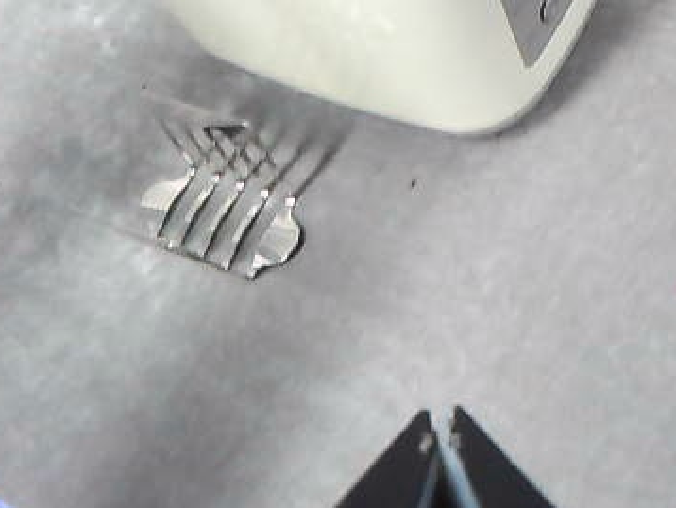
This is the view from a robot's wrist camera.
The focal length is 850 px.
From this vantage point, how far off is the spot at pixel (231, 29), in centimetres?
47.5 centimetres

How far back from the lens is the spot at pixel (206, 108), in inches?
21.6 inches

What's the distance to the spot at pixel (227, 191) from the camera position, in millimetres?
514 millimetres

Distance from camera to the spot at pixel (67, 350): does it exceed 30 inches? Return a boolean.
False

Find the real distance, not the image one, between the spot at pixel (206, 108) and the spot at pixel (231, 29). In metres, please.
0.084 metres

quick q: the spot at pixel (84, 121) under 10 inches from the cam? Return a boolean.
False

